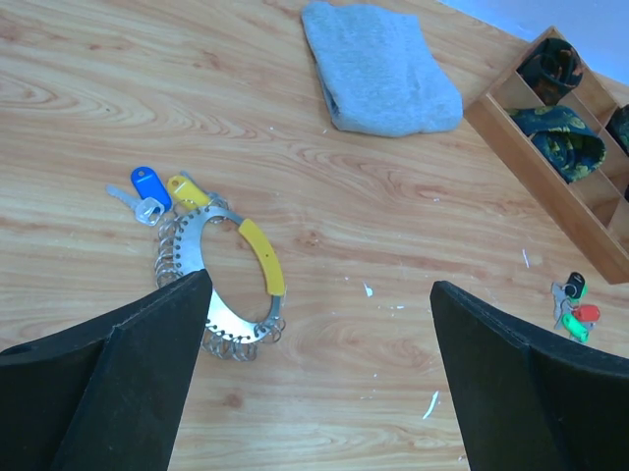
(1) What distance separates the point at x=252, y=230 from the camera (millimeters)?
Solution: 376
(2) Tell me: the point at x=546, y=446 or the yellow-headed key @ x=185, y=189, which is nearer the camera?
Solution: point at x=546, y=446
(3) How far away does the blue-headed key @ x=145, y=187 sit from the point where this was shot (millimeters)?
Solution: 352
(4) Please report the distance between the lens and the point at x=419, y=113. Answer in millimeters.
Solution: 477
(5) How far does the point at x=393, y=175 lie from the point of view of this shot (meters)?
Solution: 0.471
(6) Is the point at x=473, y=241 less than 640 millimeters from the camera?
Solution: Yep
